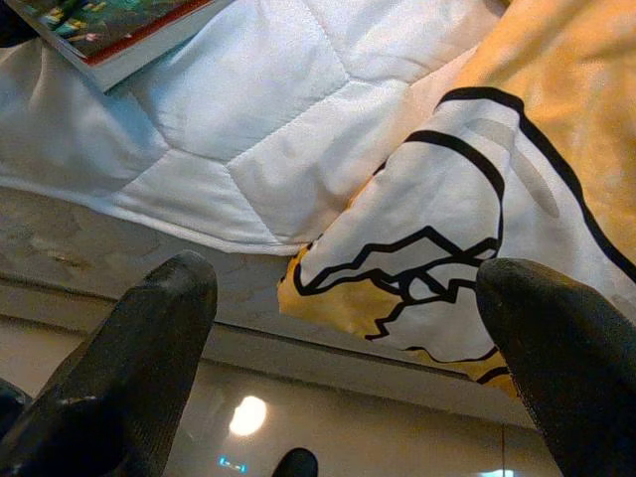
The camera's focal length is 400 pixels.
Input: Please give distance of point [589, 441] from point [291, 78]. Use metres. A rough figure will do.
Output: 0.21 metres
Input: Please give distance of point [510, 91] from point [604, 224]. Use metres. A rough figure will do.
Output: 0.09 metres
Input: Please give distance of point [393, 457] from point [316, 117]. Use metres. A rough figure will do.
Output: 0.61 metres
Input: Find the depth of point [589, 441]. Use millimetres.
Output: 67 millimetres
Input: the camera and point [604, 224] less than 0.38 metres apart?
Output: yep
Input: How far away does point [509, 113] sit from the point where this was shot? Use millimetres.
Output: 200 millimetres
